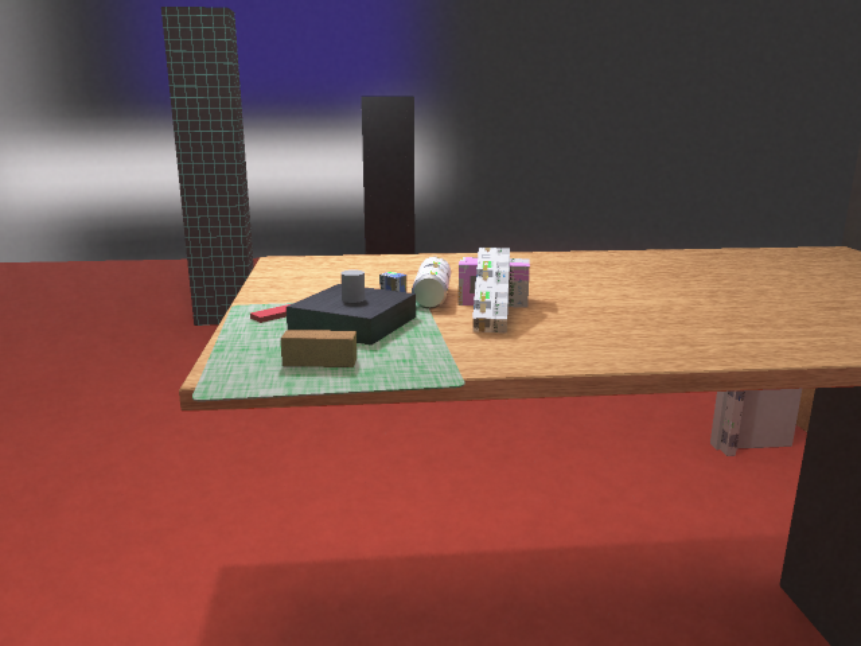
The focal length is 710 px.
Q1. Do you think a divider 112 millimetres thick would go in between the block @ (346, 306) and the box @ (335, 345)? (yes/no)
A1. No.

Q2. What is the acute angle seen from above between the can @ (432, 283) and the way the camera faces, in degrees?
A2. Approx. 4°.

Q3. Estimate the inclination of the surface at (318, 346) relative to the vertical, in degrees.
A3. Approx. 1°.

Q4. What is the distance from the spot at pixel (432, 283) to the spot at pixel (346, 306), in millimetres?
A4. Approx. 156 millimetres.

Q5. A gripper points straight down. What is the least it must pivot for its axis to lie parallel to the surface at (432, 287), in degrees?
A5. Approx. 1°.

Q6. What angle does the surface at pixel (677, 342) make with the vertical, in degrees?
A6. Approx. 90°.

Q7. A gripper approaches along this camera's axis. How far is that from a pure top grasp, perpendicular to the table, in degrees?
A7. Approx. 72°.

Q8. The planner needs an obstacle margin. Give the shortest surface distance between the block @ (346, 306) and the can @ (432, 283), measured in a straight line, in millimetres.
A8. Approx. 35 millimetres.

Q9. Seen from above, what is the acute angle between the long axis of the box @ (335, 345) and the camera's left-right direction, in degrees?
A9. Approx. 2°.

